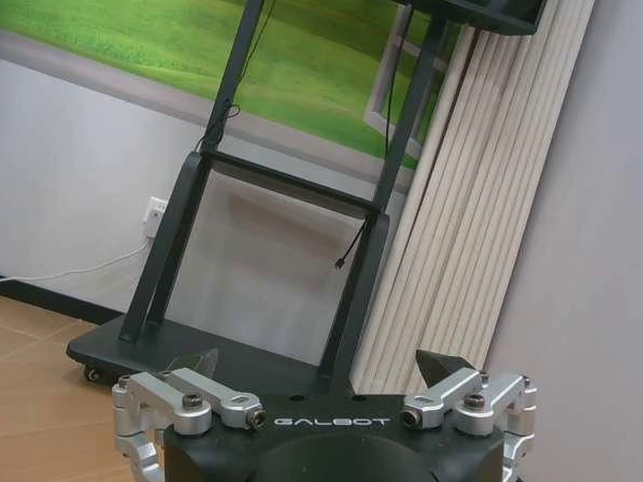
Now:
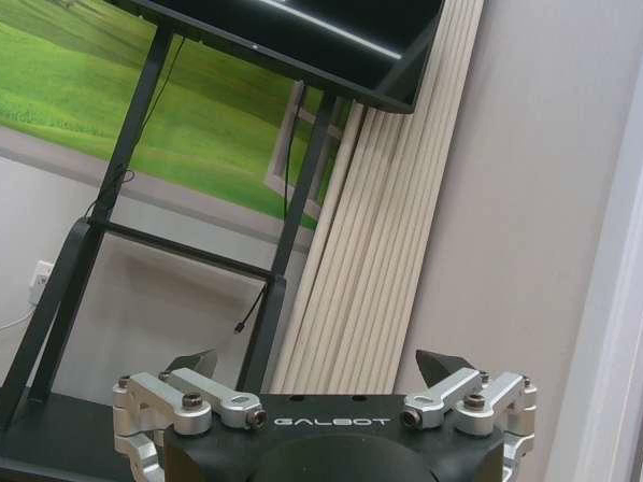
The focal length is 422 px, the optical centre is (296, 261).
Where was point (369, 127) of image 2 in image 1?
[480, 54]
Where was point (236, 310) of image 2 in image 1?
[335, 247]
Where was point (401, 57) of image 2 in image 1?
out of view
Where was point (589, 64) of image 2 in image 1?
out of view
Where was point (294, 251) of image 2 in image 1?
[394, 191]
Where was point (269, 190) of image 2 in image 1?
[369, 129]
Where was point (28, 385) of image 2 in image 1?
[148, 311]
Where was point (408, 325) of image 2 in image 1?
[513, 269]
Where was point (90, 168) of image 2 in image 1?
[196, 107]
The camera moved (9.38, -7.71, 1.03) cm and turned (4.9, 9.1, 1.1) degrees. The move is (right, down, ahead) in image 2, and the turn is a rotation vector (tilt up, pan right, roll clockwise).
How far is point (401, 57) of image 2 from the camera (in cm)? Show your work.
Match in image 1: out of view, so can't triangulate
Estimated depth: about 120.1 cm
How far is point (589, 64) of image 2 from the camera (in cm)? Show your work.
Match in image 1: out of view, so can't triangulate
Estimated depth: about 96.2 cm
